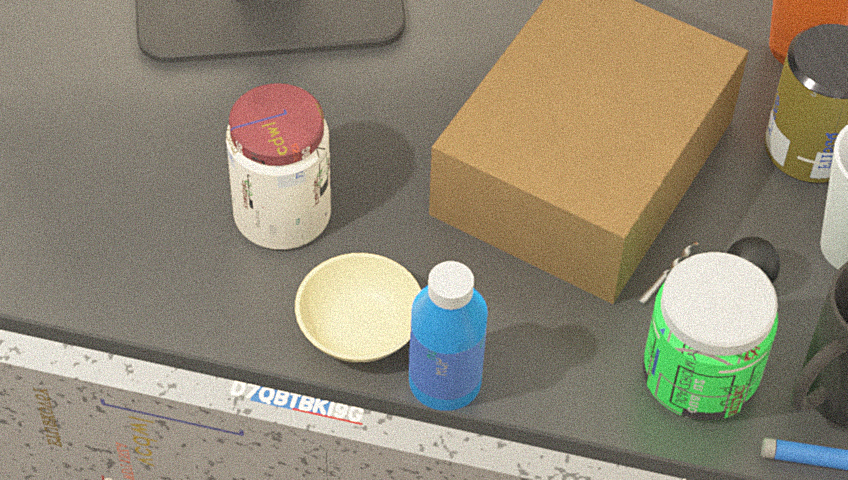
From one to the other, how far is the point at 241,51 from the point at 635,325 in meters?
0.40

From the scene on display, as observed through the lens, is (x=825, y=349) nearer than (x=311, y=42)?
Yes

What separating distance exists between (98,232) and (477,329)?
32.7 cm

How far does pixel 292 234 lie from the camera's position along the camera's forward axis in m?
1.41

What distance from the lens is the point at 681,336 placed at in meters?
1.29

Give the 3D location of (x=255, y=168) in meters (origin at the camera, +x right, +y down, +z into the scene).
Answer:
(-0.120, -0.051, 1.355)

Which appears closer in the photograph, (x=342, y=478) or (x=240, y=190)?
(x=342, y=478)

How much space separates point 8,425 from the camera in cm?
111.4

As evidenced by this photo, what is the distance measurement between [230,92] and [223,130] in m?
0.04

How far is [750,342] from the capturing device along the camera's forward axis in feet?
4.20

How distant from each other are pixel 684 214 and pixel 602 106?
0.12m

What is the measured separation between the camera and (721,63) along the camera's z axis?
1.44m

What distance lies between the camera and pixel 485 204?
55.31 inches

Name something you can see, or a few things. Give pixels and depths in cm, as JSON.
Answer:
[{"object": "box", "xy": [586, 138], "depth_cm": 139.5}, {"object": "bowl", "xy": [357, 306], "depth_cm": 140.0}]

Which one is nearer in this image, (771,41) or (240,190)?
(240,190)

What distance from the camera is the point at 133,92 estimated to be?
4.991ft

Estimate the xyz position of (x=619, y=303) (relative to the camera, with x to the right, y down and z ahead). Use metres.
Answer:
(0.145, 0.047, 1.412)

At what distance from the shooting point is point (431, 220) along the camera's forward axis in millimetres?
1453
